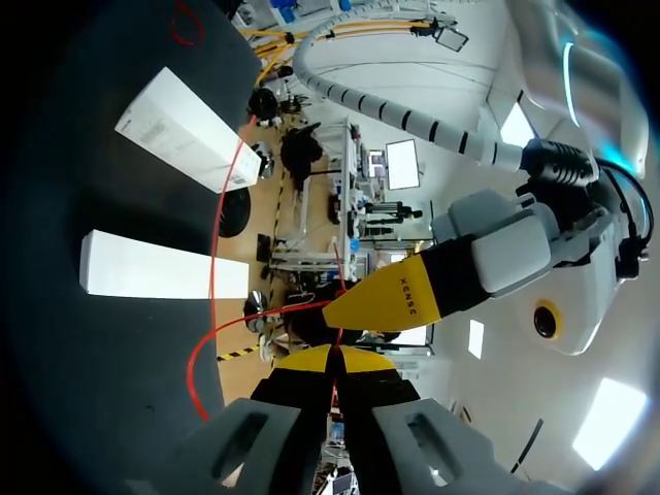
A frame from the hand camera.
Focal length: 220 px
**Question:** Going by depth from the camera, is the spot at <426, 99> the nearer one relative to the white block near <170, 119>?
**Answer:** no

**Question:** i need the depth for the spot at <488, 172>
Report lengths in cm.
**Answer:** The depth is 250.7 centimeters.

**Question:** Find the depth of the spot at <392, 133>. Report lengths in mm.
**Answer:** The spot at <392, 133> sits about 3024 millimeters away.

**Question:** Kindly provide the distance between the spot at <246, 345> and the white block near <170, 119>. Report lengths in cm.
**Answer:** 176.3 centimeters or so.

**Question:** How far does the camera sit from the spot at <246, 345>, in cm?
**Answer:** About 157.5 centimeters from the camera.

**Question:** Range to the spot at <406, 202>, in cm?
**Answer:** Roughly 595.7 centimeters from the viewpoint.

